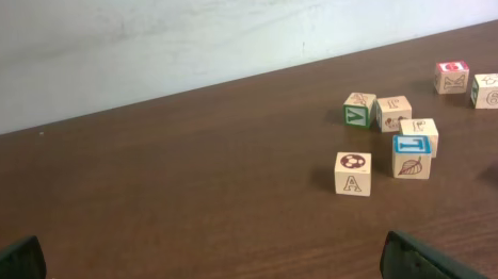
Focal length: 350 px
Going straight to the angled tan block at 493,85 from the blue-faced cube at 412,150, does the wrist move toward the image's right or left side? Right.
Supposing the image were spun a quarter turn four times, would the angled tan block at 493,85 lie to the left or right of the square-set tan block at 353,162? Right.
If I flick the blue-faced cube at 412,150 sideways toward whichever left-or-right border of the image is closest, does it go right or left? Right.
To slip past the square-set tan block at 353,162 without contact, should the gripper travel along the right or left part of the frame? Left.
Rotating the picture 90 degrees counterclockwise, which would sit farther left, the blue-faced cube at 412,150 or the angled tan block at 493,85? The angled tan block.
